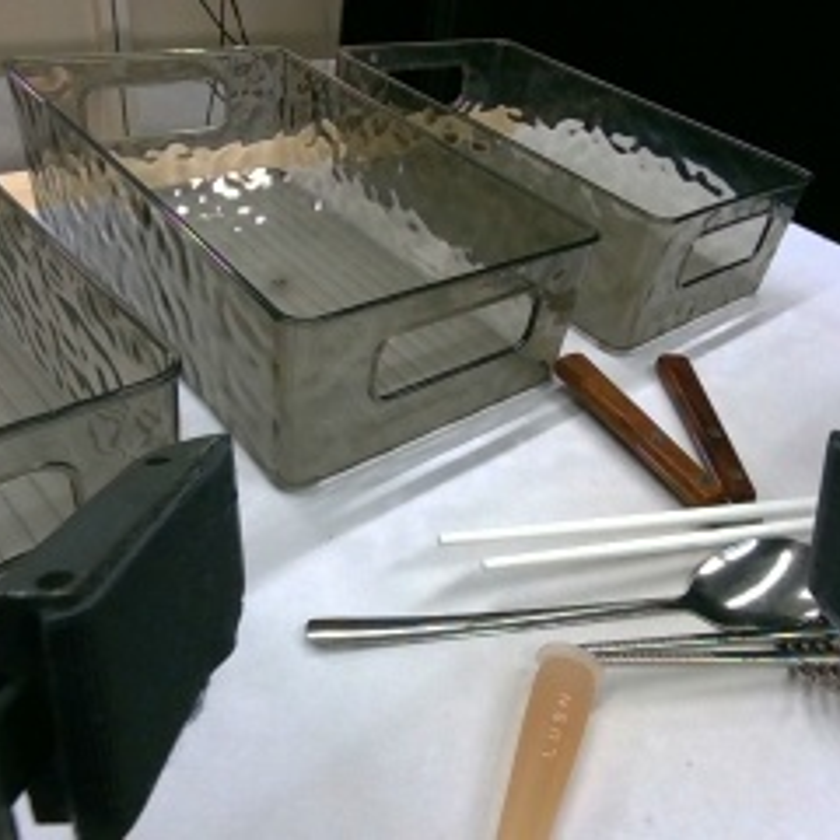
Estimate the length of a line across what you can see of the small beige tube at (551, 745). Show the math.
Physical size ≈ 1.5 cm
Edge pixels: (520, 737), (574, 752)
Size in pixels = √((574 - 520)² + (752 - 737)²) = 56 px
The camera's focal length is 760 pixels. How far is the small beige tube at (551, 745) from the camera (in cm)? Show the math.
Distance = focal length × physical size / size in pixels = 760 × 1.5 / 56 = 20.4 cm
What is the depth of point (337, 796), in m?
0.201
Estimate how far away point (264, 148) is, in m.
0.477
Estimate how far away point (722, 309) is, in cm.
45.1
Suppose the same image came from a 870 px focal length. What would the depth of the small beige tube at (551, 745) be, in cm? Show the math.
Distance = focal length × physical size / size in pixels = 870 × 1.5 / 56 = 23.3 cm
